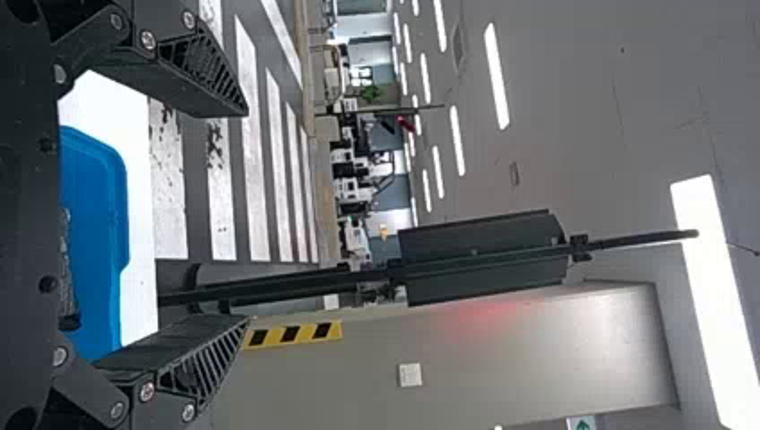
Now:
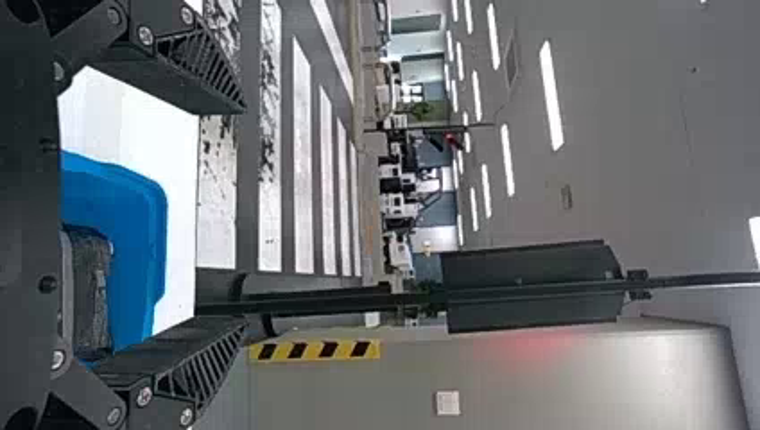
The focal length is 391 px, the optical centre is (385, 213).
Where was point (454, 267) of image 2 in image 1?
[412, 242]
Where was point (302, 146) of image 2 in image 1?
[250, 131]
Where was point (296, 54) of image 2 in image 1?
[239, 36]
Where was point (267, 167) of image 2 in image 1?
[216, 153]
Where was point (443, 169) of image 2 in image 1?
[395, 152]
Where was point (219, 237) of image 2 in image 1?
[169, 227]
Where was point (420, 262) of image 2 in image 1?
[376, 246]
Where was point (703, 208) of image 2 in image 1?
[633, 178]
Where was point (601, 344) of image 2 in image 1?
[548, 308]
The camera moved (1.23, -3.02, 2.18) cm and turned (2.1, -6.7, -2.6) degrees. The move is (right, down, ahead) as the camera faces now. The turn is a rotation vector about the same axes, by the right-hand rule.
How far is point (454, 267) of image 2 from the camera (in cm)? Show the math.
In image 1: (412, 242)
Lens distortion: small
Without the rotation = (412, 242) rotated by (-2.1, 6.7, 2.6) degrees = (457, 259)
Shift in y = 259 - 267 = -8 px, too small to triangulate
Estimated depth ≈ 170.5 cm
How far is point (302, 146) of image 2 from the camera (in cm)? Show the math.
In image 1: (250, 131)
Lens distortion: small
Without the rotation = (250, 131) rotated by (-2.1, 6.7, 2.6) degrees = (303, 143)
Shift in y = 143 - 146 = -3 px, too small to triangulate
Estimated depth ≈ 352.7 cm
